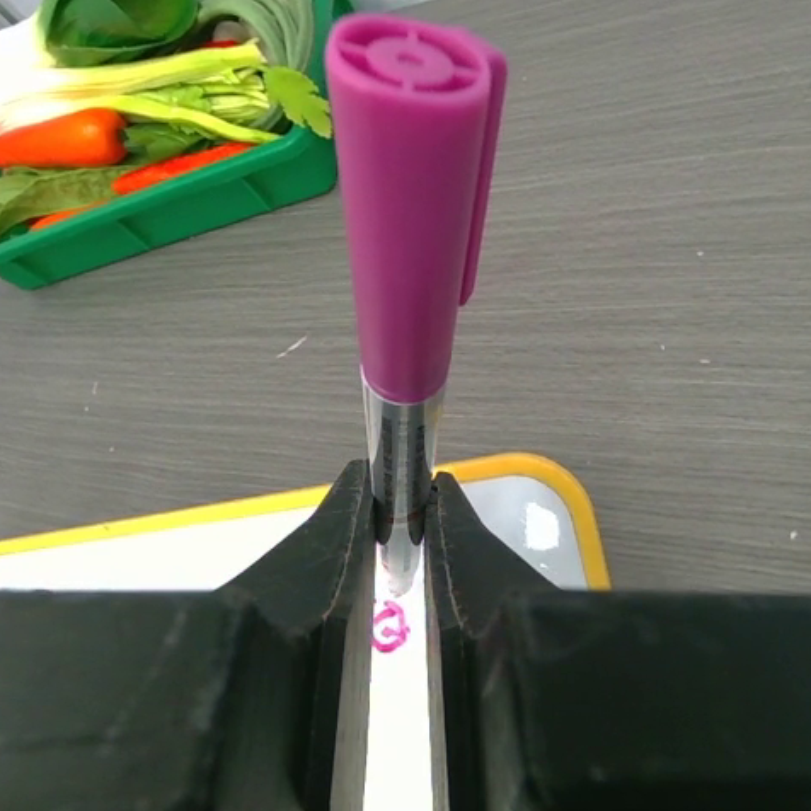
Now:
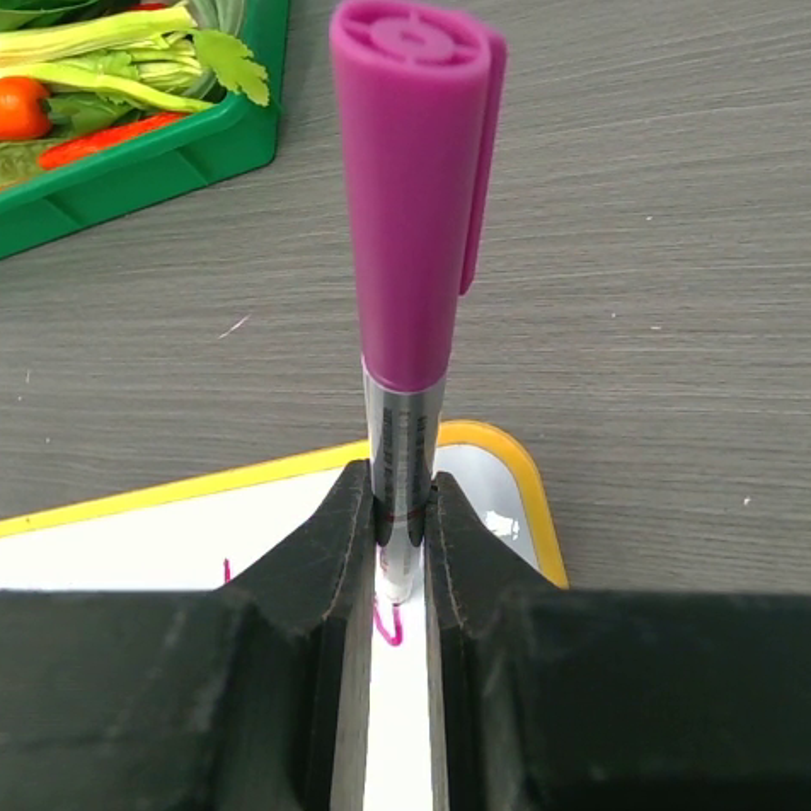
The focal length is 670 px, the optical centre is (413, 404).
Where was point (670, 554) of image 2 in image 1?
[715, 584]
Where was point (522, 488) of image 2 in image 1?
[574, 516]
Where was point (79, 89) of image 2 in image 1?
[153, 120]
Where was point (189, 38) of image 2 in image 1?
[259, 74]
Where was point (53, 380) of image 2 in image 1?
[118, 393]
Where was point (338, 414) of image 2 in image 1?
hidden
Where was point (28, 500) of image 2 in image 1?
[92, 505]
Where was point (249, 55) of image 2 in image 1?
[315, 90]
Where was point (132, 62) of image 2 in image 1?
[203, 95]
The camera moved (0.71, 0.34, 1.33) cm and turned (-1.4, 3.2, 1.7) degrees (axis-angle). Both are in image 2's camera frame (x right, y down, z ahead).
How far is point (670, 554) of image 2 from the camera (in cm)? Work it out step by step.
Match in image 1: (715, 584)
Lens distortion: small
Corrected for the turn = (715, 584) rotated by (1.4, -3.2, -1.7) degrees = (674, 554)
Shift in x = 674 - 670 = 4 px, too small to triangulate
Depth ≈ 28.3 cm
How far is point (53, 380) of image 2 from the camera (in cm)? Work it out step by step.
Match in image 1: (118, 393)
Lens distortion: small
Corrected for the turn = (118, 393) rotated by (1.4, -3.2, -1.7) degrees = (72, 386)
Shift in x = 72 - 53 = 19 px
Pixels from centre = 72 - 413 = -341 px
Depth = (focal length · move right - pixels from centre · move ahead) / shift = (670 · 0.71 - (-341) · 1.33) / 19 = (475.7 - (-453.53)) / 19 = 929.23 / 19 = 48.9 cm
